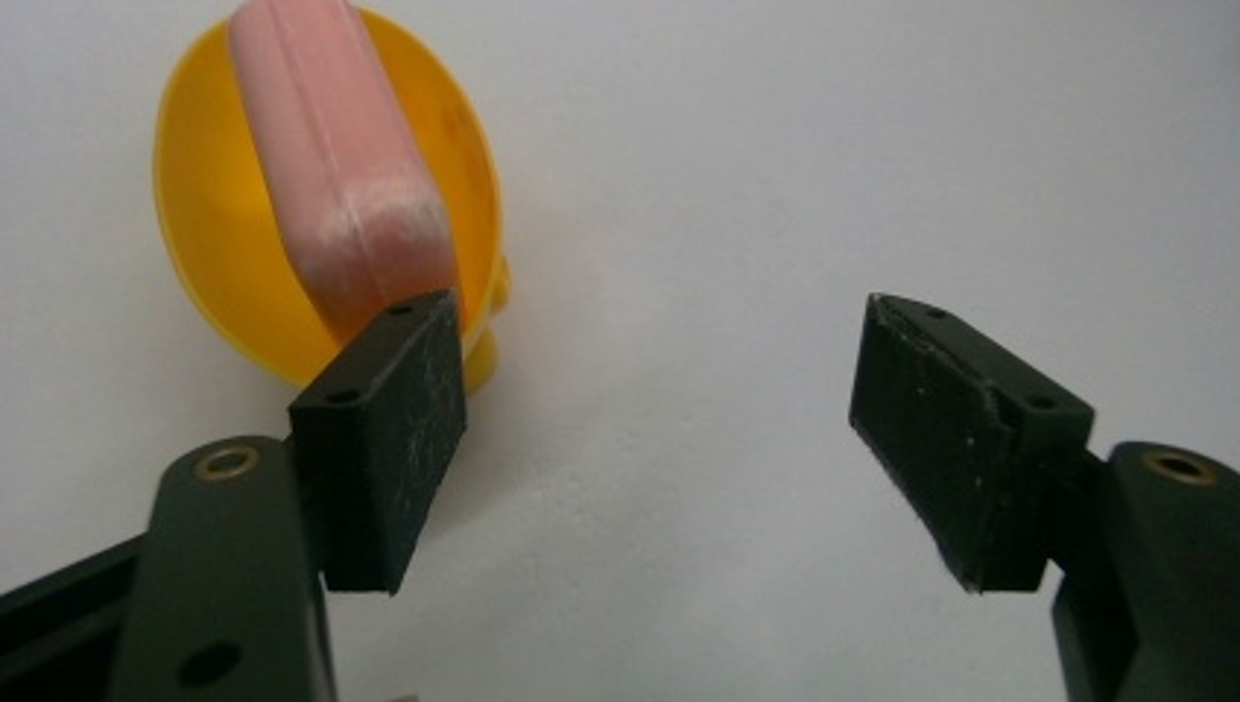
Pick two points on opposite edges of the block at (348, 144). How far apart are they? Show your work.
True size ~ 2.7 cm
Edges: (267, 180), (404, 121)
Apparent size = sqrt((404 - 267)**2 + (180 - 121)**2) = 149 px
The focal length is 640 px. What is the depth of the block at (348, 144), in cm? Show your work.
Depth = focal length * true size / apparent size = 640 * 2.7 / 149 = 11.6 cm
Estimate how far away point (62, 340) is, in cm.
17.6
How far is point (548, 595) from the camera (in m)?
0.158
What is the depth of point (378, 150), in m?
0.114
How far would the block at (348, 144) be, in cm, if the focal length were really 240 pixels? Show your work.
Depth = focal length * true size / apparent size = 240 * 2.7 / 149 = 4.3 cm
